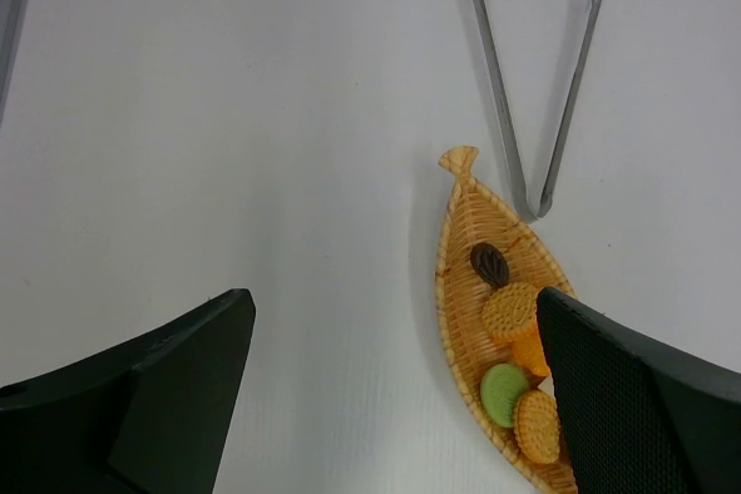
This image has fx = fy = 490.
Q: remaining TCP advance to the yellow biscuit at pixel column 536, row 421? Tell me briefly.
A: 3.8 cm forward.
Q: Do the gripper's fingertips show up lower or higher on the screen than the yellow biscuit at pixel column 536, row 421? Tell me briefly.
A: In the picture, the gripper's fingertips appear higher than the yellow biscuit at pixel column 536, row 421.
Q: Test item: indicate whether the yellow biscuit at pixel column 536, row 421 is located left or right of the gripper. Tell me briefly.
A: Right!
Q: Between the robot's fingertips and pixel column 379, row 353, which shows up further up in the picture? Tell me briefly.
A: In the picture, the robot's fingertips appear further up.
